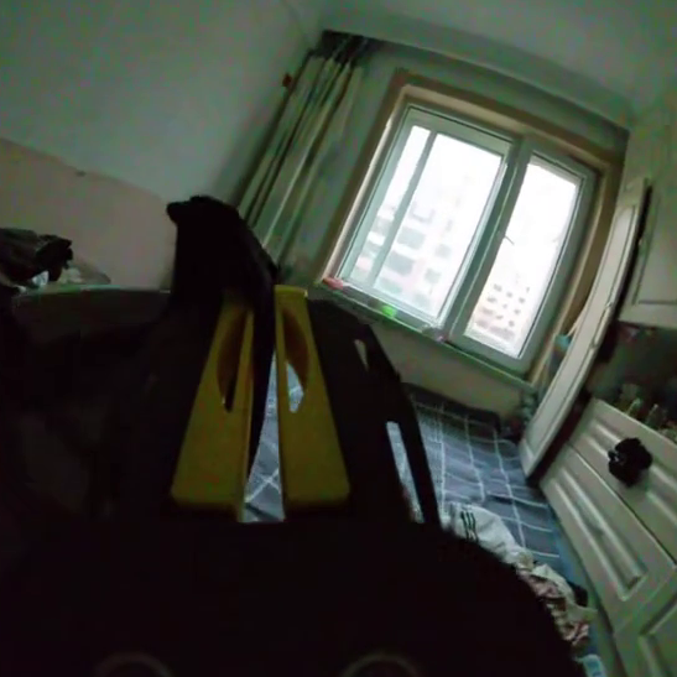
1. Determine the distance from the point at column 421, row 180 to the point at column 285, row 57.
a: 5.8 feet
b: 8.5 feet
a
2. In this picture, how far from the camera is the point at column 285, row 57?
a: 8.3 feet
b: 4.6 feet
a
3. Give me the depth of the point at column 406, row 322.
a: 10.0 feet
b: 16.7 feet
a
